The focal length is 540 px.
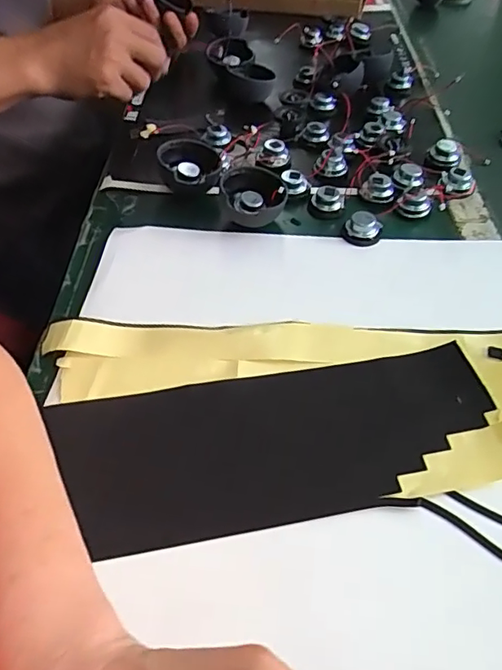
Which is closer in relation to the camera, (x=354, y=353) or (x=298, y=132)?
(x=354, y=353)

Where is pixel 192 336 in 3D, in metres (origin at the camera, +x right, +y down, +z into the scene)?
(-0.044, 0.001, 0.408)

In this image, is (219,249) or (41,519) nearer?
(41,519)

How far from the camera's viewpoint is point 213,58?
697 millimetres

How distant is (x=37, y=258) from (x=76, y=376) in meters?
0.386

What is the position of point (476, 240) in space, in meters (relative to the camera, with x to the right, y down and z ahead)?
(0.211, -0.089, 0.492)

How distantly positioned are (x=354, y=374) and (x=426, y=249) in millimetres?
172

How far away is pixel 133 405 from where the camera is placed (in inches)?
14.53

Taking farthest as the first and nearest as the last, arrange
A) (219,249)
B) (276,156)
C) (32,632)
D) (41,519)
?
(276,156) → (219,249) → (41,519) → (32,632)

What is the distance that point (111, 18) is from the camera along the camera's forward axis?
1.809ft

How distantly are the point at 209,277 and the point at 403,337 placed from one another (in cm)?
18.1

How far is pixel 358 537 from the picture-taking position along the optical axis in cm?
30.8

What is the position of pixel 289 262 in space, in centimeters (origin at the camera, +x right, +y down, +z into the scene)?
(3.5, -6.6, 48.6)

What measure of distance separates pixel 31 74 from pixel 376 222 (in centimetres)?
36.6

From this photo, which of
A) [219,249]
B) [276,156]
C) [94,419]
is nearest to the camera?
[94,419]

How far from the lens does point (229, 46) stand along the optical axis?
68.2cm

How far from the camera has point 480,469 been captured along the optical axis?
1.069ft

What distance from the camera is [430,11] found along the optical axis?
0.998m

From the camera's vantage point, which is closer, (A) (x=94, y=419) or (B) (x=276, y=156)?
(A) (x=94, y=419)

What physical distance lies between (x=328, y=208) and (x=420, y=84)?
1.128 ft

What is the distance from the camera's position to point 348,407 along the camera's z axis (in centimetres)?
36.4

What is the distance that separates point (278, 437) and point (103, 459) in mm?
112

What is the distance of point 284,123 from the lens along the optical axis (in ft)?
1.991
